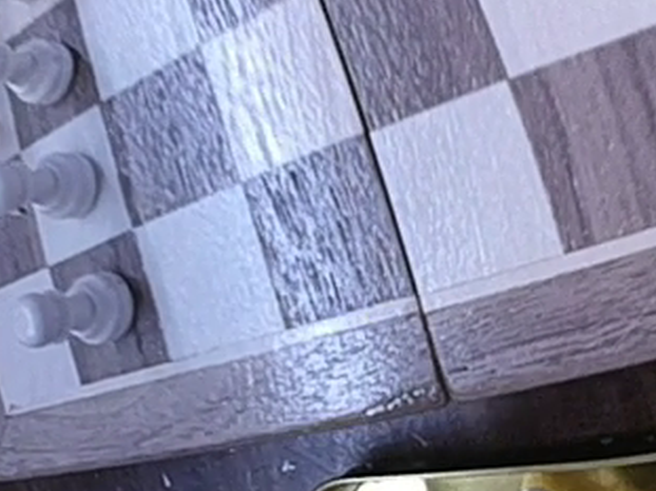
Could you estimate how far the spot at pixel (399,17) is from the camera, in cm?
12.5 cm.
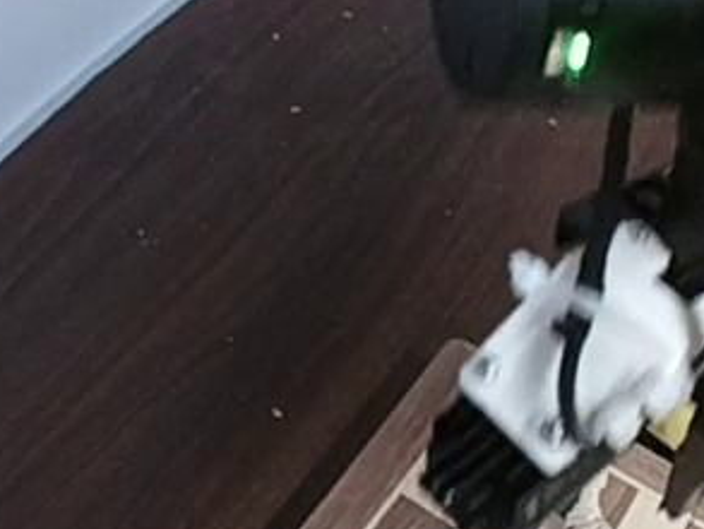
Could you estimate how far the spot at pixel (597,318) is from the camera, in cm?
19.4 cm.
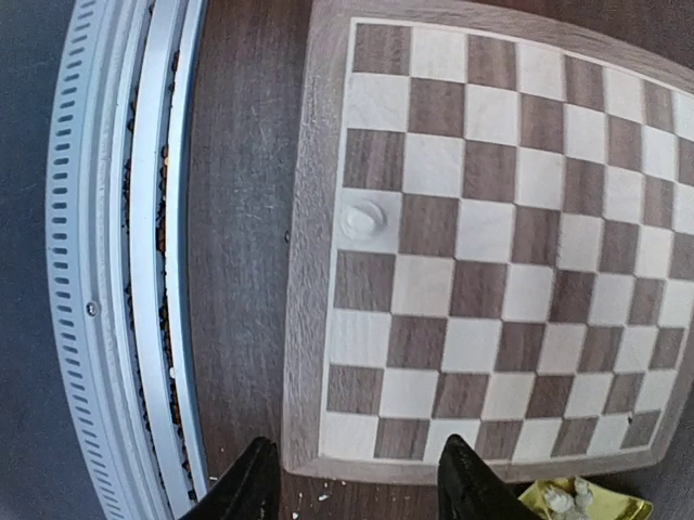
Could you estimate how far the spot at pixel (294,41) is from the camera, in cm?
19.5 cm.
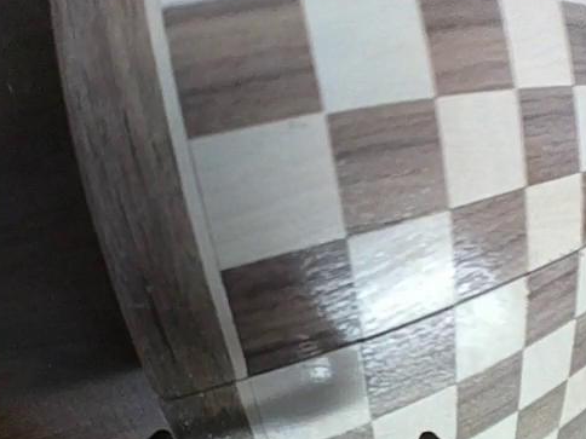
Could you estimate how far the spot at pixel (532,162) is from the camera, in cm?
10.8 cm.
